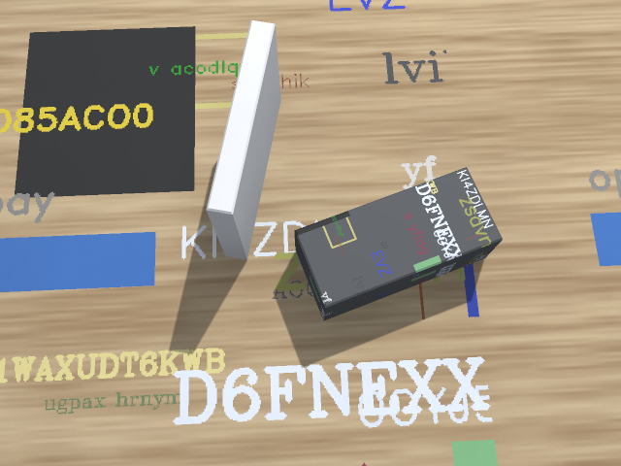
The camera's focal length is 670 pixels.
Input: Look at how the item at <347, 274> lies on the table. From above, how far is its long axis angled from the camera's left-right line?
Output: About 21 degrees
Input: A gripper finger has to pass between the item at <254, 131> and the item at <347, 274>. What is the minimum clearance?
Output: About 2cm
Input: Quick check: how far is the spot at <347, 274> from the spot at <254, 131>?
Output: About 7cm
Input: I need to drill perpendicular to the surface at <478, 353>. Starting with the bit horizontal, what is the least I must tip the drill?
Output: About 90 degrees
